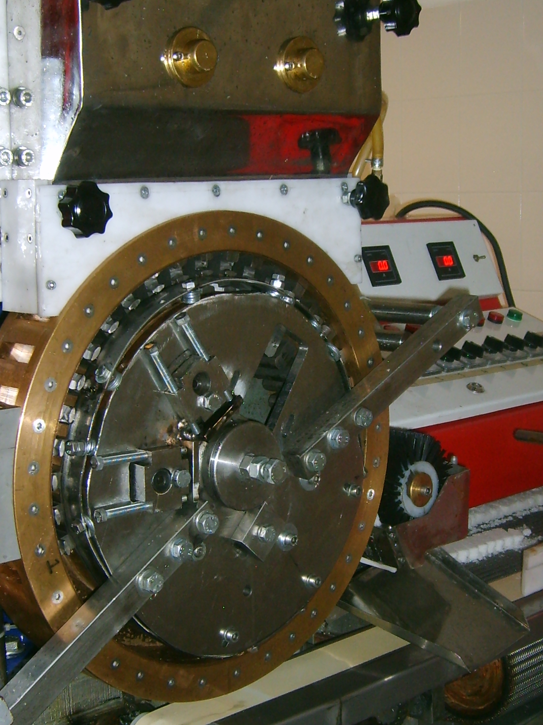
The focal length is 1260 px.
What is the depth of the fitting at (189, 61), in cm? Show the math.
Edges: (170, 39), (213, 74)
Real size ≈ 5.0 cm
Apparent size = √((213 - 170)² + (74 - 39)²) = 55 px
Depth = focal length · real size / apparent size = 1260 · 5.0 / 55 = 114.5 cm
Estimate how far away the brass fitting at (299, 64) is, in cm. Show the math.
Edges: (299, 36), (299, 93)
Real size ≈ 5.6 cm
Apparent size = 93 - 36 = 57 px
Depth = focal length · real size / apparent size = 1260 · 5.6 / 57 = 123.8 cm
